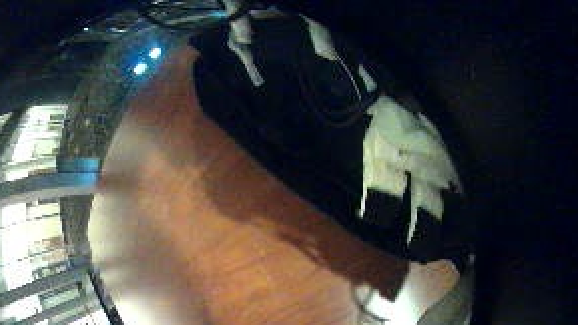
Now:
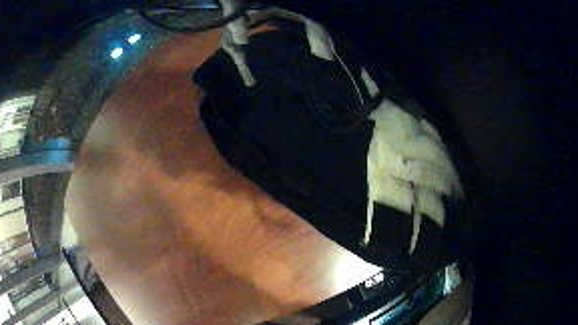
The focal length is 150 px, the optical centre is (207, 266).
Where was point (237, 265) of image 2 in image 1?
out of view
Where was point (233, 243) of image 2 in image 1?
out of view
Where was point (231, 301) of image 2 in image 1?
out of view
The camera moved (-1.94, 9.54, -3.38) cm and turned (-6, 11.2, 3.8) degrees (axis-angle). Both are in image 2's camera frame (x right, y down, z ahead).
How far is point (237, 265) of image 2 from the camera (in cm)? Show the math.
In image 1: out of view, so can't triangulate
Depth by eye ≈ 22.8 cm
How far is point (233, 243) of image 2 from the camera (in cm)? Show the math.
In image 1: out of view, so can't triangulate
Depth by eye ≈ 21.7 cm
